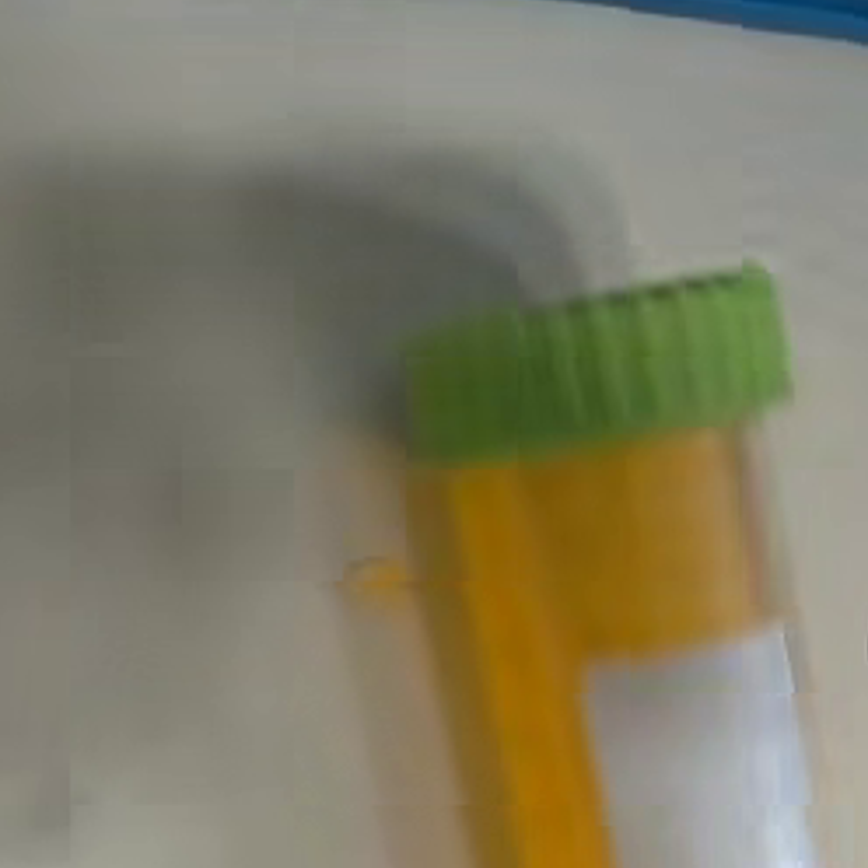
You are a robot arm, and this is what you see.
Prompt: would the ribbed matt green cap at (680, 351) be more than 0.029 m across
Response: No

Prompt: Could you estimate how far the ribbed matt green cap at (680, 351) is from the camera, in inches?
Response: 4.7 in

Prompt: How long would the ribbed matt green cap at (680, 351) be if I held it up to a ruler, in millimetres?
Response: 34 mm

